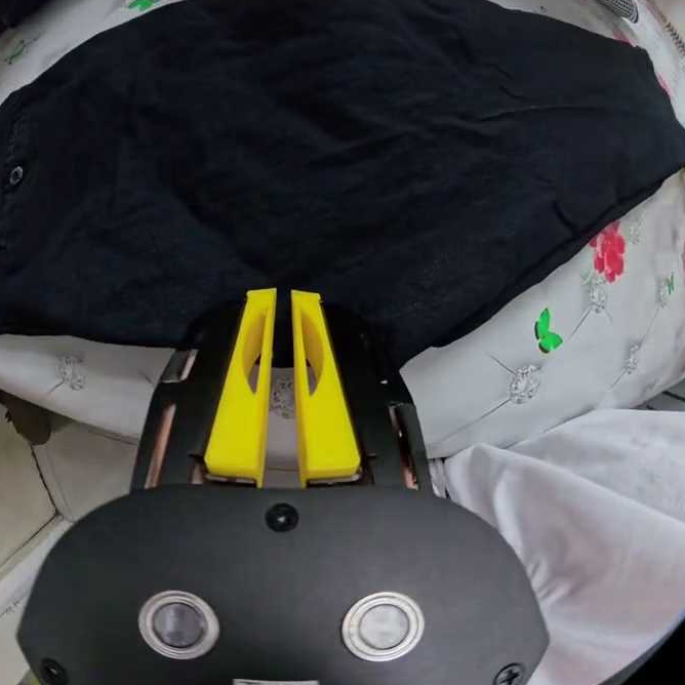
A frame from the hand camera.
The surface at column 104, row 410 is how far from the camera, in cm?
19.0 cm
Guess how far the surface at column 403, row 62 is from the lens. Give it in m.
0.143 m
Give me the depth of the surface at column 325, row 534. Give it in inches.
2.0 in
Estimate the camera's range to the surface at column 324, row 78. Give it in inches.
5.5 in
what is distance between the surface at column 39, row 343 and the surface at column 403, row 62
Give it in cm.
39.1 cm
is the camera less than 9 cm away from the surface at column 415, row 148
no
